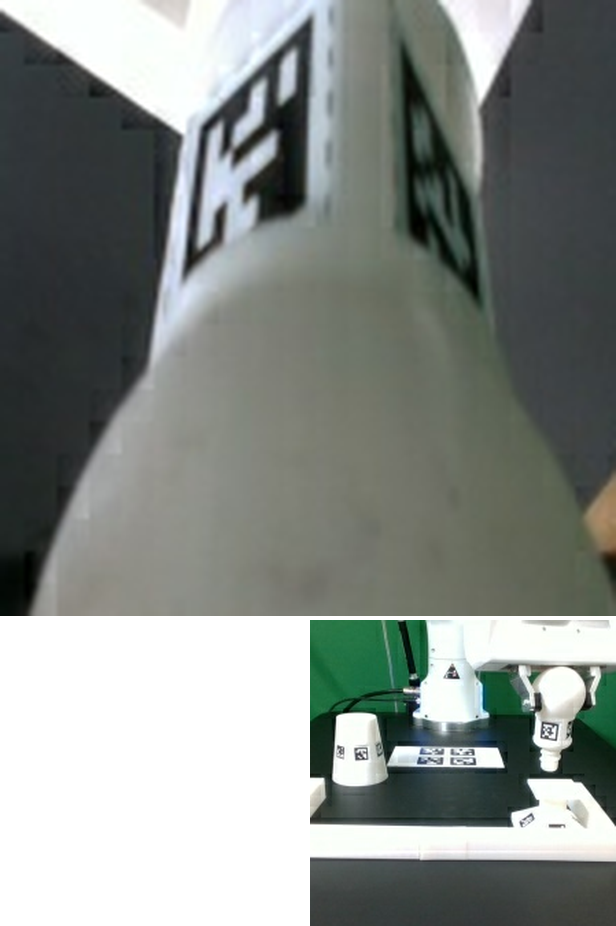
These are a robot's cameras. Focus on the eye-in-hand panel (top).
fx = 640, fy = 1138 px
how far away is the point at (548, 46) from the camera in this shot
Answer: It's roughly 9.1 in from the lens.
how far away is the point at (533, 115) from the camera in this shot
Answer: It's roughly 9.5 in from the lens.
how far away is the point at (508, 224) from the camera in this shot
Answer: It's roughly 10.3 in from the lens.
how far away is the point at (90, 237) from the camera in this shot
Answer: It's roughly 10.2 in from the lens.
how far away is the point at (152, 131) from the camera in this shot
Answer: It's roughly 9.5 in from the lens.
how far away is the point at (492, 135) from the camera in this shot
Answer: It's roughly 9.6 in from the lens.
